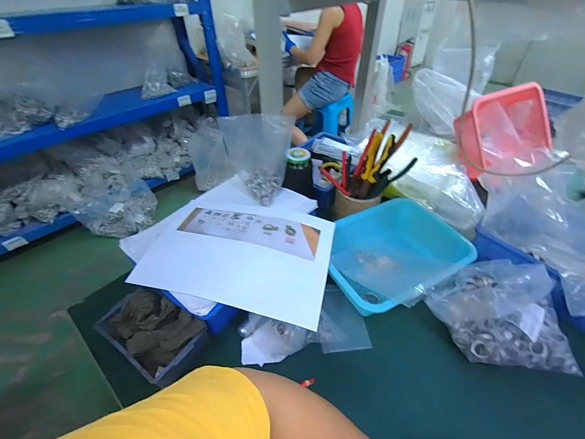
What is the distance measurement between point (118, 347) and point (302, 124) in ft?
6.168

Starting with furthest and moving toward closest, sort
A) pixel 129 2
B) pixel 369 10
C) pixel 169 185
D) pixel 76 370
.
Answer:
1. pixel 169 185
2. pixel 129 2
3. pixel 76 370
4. pixel 369 10

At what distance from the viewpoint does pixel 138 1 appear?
1.453 metres

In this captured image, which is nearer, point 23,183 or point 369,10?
point 369,10

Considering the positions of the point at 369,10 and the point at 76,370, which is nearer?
the point at 369,10

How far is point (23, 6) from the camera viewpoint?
1221 millimetres

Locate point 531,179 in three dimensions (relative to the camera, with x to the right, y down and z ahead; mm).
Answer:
(412, -69, 485)

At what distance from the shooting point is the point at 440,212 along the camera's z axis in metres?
0.576

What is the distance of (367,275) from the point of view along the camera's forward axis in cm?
52.7

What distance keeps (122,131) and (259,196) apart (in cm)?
152.9

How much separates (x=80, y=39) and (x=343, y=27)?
1.277 m

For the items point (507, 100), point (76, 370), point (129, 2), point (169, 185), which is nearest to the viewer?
point (507, 100)

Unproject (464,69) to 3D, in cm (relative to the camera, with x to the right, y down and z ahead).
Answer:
(48.2, -42.1, 79.0)

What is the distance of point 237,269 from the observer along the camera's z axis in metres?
0.444

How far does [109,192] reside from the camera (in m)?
1.685

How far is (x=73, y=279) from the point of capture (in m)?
1.563

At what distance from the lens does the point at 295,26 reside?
2093 millimetres

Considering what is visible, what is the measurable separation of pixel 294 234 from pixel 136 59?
59.90 inches

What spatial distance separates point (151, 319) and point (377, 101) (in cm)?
240.6

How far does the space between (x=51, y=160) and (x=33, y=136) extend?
19.3 cm

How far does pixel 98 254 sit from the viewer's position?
160.8 centimetres

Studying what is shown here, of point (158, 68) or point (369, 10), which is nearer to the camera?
point (369, 10)

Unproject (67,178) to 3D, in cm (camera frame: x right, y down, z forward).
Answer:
(-121.0, -21.9, 151.3)
